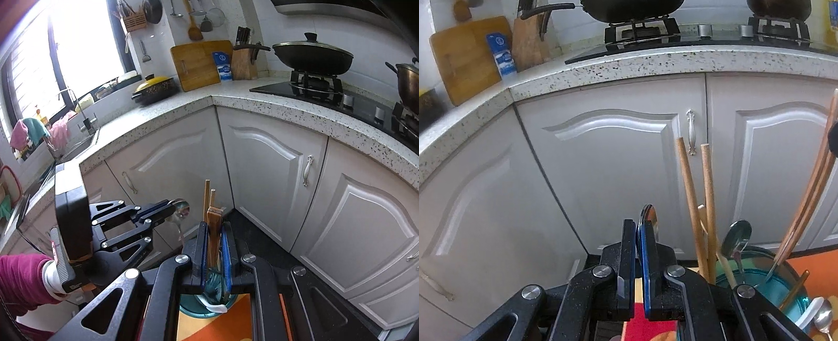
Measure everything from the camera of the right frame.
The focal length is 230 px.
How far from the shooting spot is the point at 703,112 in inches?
17.06

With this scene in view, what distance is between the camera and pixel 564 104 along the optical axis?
1.578 feet

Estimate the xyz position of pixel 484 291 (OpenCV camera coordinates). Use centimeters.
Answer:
(-31.9, 26.1, 36.7)

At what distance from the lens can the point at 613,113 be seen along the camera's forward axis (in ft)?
1.562

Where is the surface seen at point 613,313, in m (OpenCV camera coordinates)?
(-0.006, 0.050, 0.068)

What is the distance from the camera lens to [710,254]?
0.155m

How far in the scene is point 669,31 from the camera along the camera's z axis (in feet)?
1.942

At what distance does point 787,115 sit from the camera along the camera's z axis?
0.390m

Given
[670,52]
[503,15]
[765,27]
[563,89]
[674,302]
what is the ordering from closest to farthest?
[674,302], [670,52], [563,89], [765,27], [503,15]

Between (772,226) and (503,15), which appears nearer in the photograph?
(772,226)

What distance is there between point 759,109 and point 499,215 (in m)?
0.618

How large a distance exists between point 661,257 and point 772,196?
0.579 metres

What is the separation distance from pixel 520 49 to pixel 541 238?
694 mm

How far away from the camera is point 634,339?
237 mm

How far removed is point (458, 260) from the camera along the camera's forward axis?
1.048 feet

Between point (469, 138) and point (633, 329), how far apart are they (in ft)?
1.459

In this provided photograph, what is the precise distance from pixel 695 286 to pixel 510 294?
22.18 inches

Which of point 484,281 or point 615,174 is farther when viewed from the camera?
point 615,174

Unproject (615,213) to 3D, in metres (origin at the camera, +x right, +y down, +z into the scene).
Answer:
(-0.040, 0.133, 0.686)

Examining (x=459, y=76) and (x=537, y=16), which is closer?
(x=459, y=76)

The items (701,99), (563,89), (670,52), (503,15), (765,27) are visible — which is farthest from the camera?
(503,15)

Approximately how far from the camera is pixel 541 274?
0.586m

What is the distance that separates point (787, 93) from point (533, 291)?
0.505 metres
